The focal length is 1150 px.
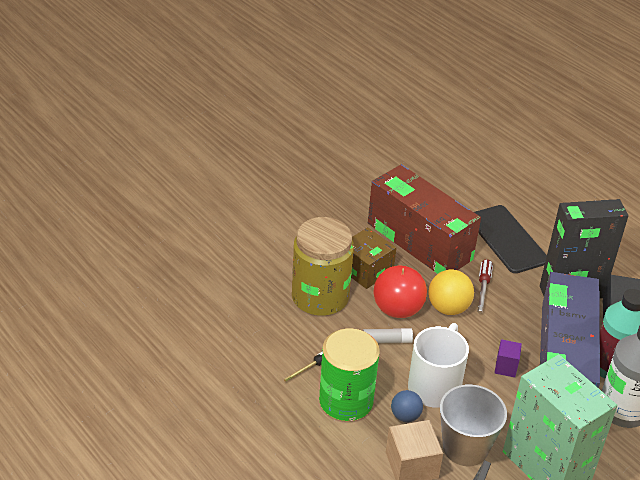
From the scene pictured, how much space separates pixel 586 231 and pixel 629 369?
234mm

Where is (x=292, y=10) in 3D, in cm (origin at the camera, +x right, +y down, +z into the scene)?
(-5.6, -46.3, 231.3)

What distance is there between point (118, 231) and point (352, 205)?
37.9 centimetres

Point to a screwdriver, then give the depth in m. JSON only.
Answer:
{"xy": [484, 281], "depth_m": 1.732}

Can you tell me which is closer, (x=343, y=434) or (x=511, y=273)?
(x=343, y=434)

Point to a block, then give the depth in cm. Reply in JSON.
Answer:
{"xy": [508, 358], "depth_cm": 158.5}

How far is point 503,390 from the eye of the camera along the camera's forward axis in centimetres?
159.0

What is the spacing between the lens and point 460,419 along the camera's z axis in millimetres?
1520

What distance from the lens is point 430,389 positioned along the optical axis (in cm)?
153.9

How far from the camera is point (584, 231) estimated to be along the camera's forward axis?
163.1 cm

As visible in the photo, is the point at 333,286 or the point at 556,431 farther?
the point at 333,286

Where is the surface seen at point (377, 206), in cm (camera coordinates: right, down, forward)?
(9.0, -5.3, 179.7)

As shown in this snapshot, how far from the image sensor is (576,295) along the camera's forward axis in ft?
5.380

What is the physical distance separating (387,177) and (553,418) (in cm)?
53.7

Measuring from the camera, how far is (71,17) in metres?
2.255

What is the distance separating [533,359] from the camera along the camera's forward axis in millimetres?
1636

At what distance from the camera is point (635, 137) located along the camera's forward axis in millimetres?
2045

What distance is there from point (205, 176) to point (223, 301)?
0.967 feet
